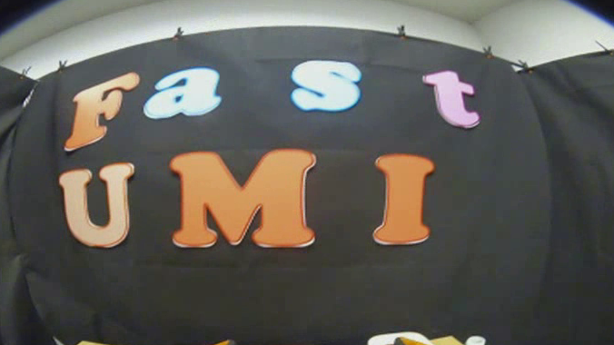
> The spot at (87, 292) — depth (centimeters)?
approximately 59.5 cm
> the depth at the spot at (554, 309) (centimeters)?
approximately 56.9 cm
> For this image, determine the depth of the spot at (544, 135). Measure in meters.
approximately 0.735 m
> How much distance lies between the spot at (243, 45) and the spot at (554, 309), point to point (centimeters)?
approximately 123.9 cm
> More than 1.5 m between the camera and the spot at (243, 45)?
no
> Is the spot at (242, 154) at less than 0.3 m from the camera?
no
